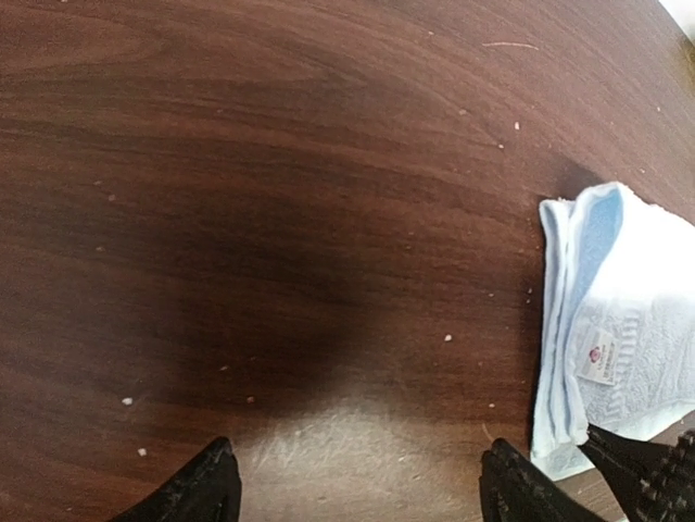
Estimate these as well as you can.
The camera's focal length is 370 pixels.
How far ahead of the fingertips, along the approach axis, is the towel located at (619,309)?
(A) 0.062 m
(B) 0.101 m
B
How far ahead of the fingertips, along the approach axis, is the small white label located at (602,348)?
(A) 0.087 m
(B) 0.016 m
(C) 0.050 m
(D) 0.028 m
A
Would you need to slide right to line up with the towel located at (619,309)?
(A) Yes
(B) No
A
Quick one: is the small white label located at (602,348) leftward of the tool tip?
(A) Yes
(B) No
B
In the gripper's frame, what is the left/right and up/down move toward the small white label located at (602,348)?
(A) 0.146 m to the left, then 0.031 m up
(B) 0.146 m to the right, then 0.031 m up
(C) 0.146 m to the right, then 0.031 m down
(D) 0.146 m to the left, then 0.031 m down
C
